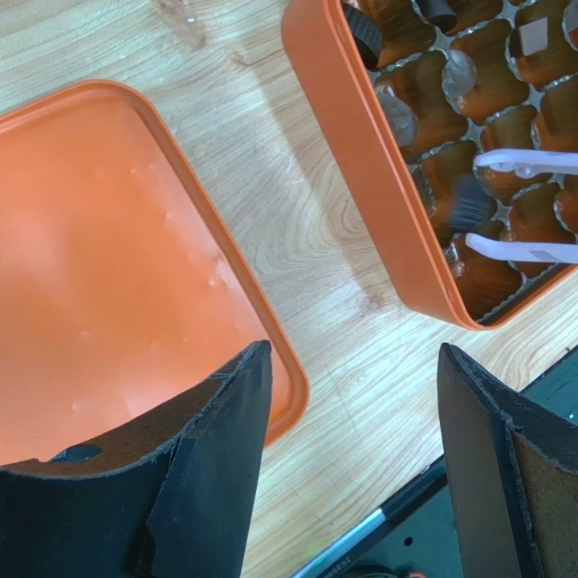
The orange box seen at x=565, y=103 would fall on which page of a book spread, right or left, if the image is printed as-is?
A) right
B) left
A
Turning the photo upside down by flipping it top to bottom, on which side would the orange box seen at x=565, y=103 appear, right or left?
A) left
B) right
B
